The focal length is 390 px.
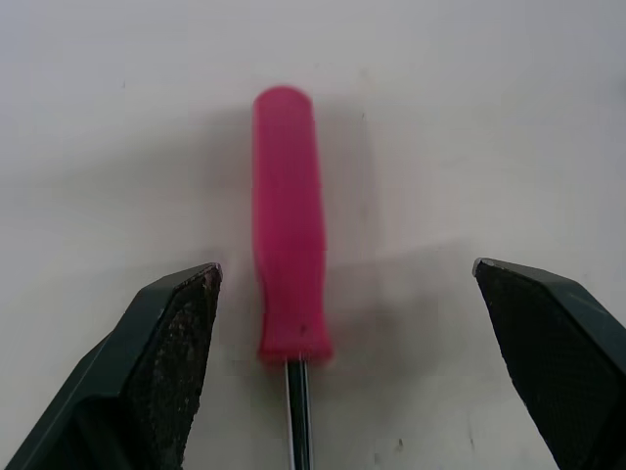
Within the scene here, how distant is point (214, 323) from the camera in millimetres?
106

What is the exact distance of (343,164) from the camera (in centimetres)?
13.1

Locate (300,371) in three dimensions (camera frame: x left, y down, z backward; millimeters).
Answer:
(4, 34, -98)

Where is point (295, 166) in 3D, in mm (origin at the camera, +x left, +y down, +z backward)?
(6, -21, -116)

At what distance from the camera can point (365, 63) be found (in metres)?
0.159

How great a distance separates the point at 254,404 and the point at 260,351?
0.013 metres

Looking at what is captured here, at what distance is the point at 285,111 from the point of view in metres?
0.125

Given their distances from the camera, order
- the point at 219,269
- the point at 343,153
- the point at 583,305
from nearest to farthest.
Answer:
the point at 583,305 < the point at 219,269 < the point at 343,153

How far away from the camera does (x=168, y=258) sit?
10.9 cm

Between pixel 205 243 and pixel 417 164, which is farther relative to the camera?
pixel 417 164

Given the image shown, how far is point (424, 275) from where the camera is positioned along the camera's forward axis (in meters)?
0.113

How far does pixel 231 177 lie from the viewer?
4.87 inches

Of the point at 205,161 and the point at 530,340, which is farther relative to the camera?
the point at 205,161

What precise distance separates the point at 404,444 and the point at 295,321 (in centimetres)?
4.1

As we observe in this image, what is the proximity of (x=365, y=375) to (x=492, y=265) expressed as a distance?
0.043 meters

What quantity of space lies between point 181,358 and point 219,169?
0.069 m

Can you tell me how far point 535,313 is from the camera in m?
0.075

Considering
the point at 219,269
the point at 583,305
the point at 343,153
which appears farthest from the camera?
the point at 343,153

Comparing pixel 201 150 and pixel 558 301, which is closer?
pixel 558 301

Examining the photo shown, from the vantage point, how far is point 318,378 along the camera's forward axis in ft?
0.334

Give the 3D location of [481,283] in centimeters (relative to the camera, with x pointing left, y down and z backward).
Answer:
(-4.3, 1.2, -10.0)
